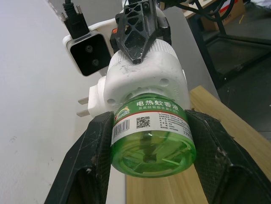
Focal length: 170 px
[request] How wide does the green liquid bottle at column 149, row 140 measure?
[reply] ~1.4 in.
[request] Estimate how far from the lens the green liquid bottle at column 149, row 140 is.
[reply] ~2.7 in.
